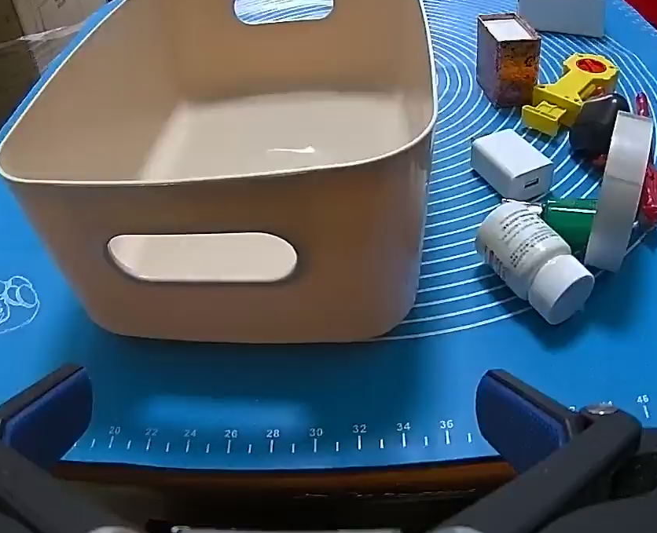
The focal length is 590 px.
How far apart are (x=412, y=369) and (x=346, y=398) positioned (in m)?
0.036

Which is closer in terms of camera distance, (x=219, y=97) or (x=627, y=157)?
(x=627, y=157)

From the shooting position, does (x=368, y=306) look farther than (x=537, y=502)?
Yes

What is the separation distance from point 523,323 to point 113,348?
0.721ft

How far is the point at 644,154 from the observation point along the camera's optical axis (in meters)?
0.252

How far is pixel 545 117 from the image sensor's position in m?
0.396

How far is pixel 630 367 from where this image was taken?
0.266 m

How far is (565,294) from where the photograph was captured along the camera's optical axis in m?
0.270

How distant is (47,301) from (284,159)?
191 millimetres

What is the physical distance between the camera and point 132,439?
265mm

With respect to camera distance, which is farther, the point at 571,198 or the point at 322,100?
the point at 322,100

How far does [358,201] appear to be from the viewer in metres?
0.214

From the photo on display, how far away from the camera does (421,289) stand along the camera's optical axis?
1.037 ft

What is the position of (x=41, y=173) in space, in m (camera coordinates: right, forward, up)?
(-0.148, 0.275, 0.047)

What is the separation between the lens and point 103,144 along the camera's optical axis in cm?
34.8

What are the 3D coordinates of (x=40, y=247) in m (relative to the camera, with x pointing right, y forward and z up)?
(-0.198, 0.370, 0.011)

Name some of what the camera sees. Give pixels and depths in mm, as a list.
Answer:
- white bottle (531, 254): 282 mm
- white charger (510, 165): 350 mm
- bin (225, 158): 422 mm
- mat (35, 348): 309 mm
- small box (508, 56): 411 mm
- tape roll (618, 190): 256 mm

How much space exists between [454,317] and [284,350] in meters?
0.090
